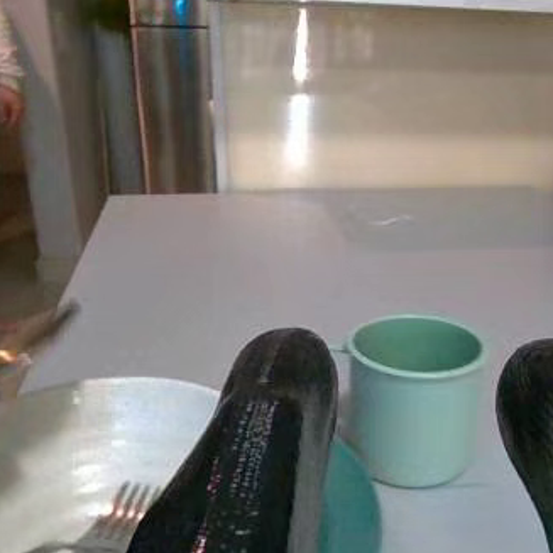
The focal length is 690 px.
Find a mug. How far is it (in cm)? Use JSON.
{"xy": [413, 394], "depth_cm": 35.0}
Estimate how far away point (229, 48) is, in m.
0.938
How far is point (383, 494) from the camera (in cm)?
36.7
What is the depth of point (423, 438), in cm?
36.0
